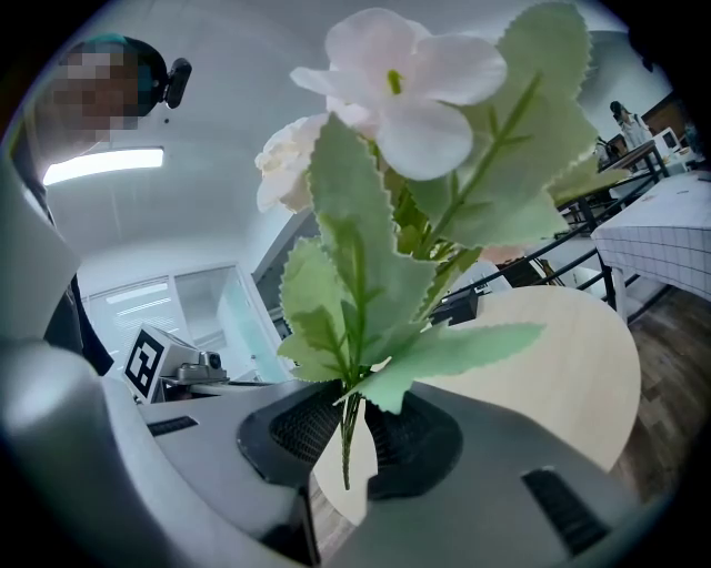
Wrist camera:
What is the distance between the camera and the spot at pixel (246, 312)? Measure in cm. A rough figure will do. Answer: 223 cm
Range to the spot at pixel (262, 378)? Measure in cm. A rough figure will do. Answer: 255 cm
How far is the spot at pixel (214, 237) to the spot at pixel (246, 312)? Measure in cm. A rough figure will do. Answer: 123 cm
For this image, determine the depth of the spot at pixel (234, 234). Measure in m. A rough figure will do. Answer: 2.27 m
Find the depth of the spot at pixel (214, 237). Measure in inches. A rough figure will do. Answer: 81 in
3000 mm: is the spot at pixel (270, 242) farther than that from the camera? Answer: no
